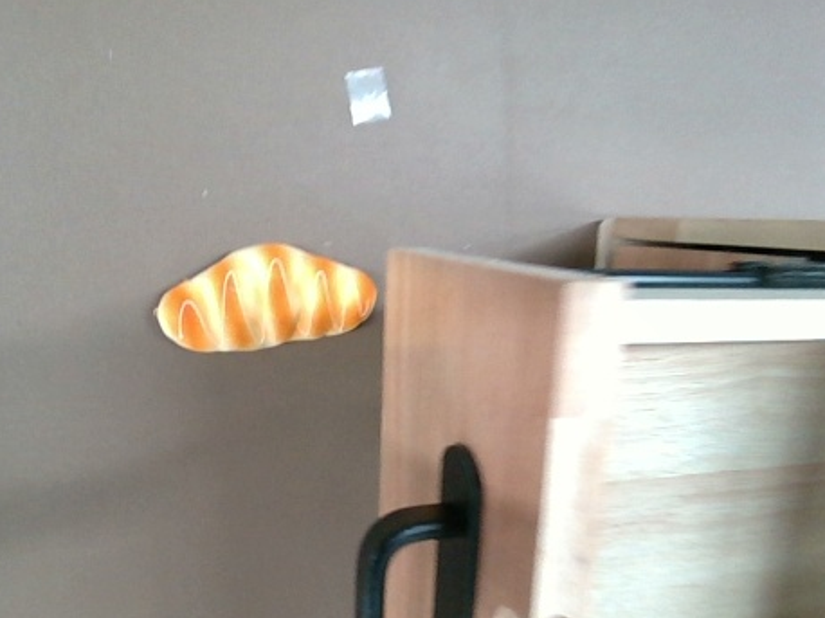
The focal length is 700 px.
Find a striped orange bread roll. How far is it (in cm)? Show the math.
Position in the image: (269, 294)
Endpoints: (157, 315), (368, 276)
Size in the image = √((368 - 157)² + (315 - 276)²) = 215 px
Real size ≈ 13.2 cm
Distance from the camera = focal length · real size / size in the image = 700 · 13.2 / 215 = 43.0 cm
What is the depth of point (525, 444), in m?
0.182
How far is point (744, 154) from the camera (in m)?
0.516
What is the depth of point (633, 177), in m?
0.498
